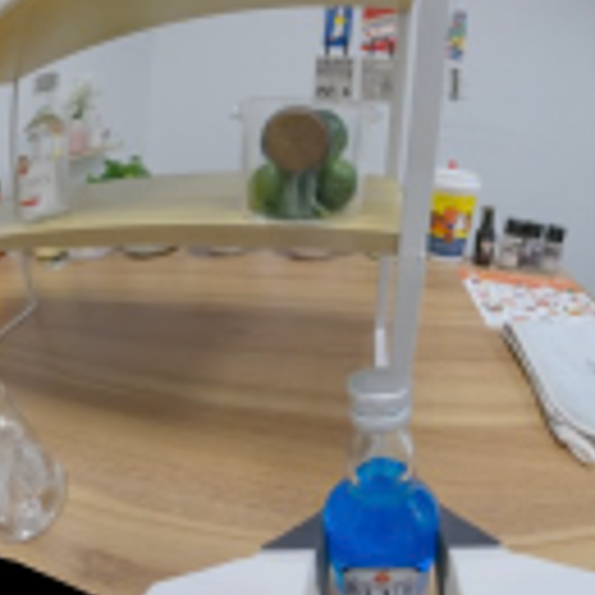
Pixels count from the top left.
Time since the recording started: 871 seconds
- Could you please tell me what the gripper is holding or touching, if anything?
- A clear bottle of blue liquid
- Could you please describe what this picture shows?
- The picture shows a wooden table with a gripper around a bottle of blue liquid, a shelf holding a clear container of round green items, and a cup, small bottles and a folded cloth to the right.
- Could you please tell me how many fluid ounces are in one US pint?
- 16 US fluid ounces
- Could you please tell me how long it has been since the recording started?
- 871 seconds
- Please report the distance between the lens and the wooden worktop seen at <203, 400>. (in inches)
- ~12.2 inches.
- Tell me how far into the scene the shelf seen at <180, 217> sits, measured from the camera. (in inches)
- ~7.5 inches.
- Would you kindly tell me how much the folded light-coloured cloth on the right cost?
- I'm sorry, but I can't tell its price from the photo.
